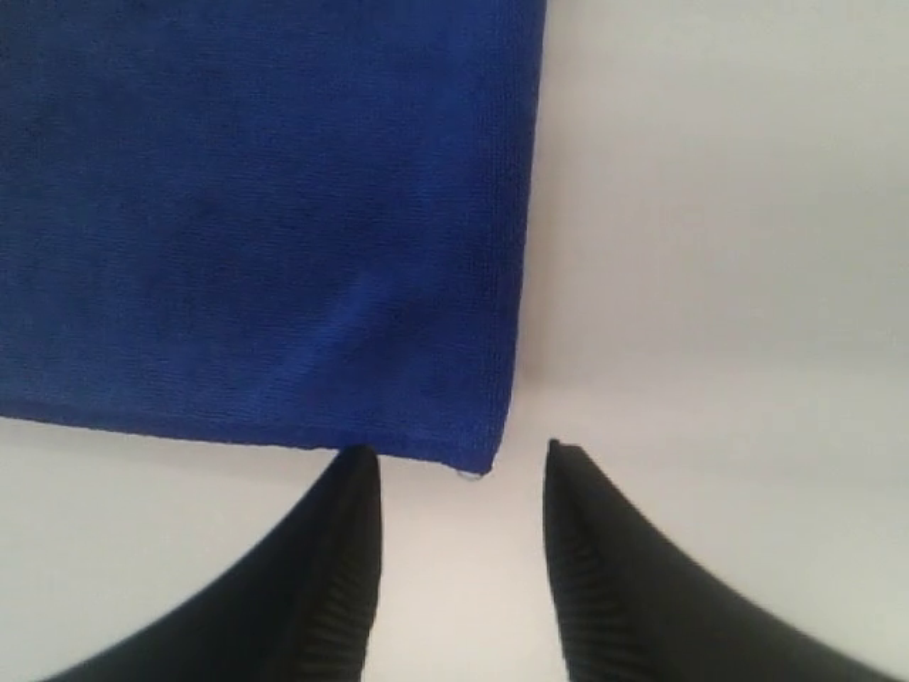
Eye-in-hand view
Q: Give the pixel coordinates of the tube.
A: This image doesn't seem to have a tube in it.
Q: Find the towel. Give the pixel, then the depth in inches.
A: <271, 215>, 7.5 inches
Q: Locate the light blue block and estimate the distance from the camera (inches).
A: I can't find the light blue block in this picture.
